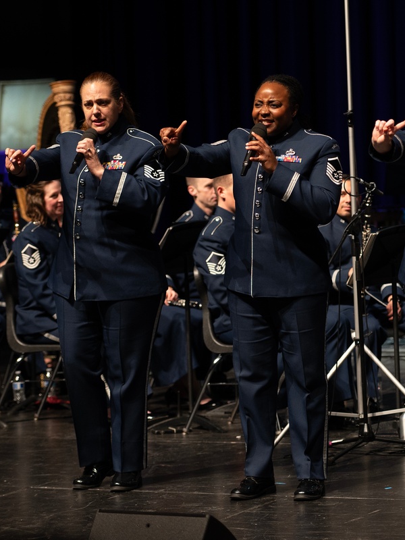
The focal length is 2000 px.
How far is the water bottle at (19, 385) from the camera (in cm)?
1290.6
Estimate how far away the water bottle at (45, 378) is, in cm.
1286.7
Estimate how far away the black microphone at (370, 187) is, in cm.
835.9
